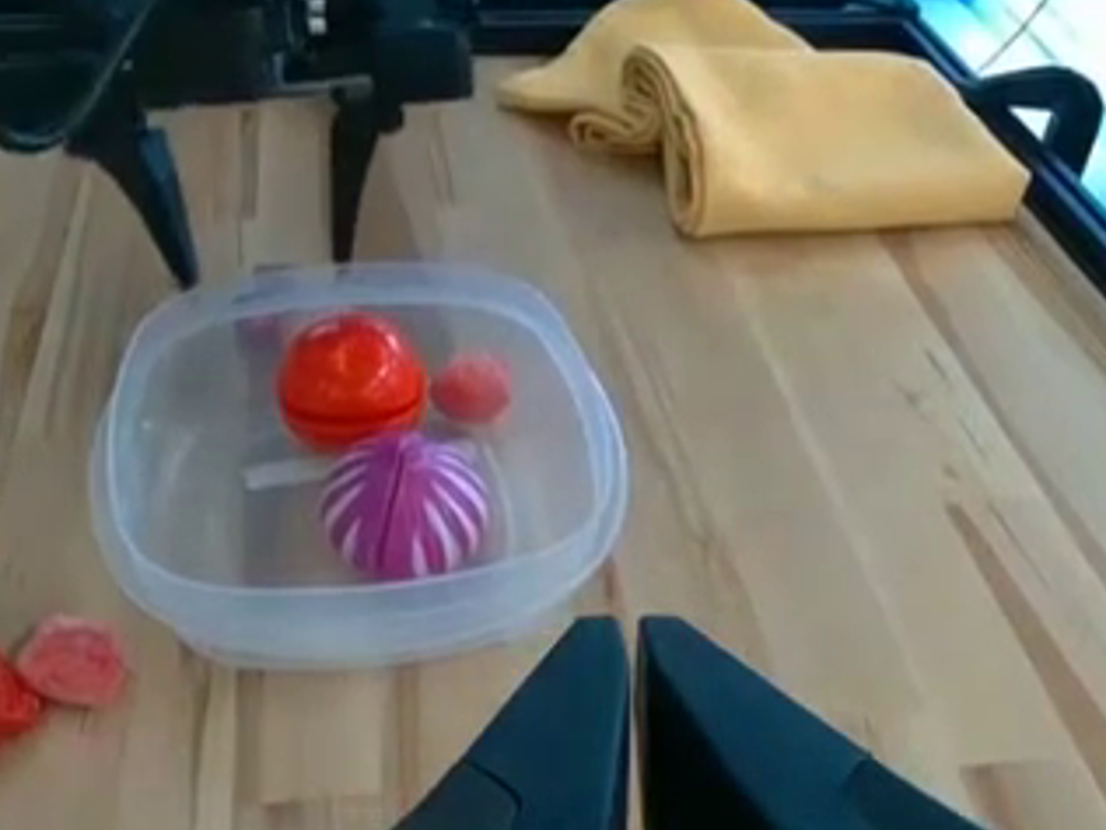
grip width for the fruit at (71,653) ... 3 centimetres
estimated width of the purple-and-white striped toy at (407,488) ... 6 centimetres
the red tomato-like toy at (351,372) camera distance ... 42 centimetres
